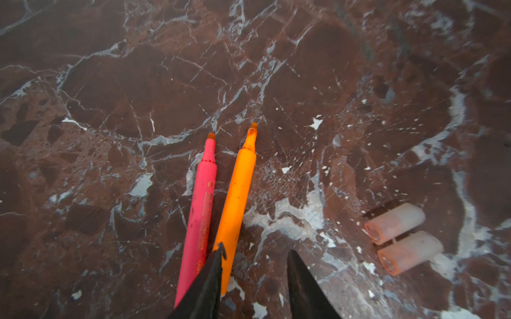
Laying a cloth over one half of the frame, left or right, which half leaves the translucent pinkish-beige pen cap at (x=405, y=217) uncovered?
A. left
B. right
A
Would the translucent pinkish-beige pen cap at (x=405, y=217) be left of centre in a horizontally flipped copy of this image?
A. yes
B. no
A
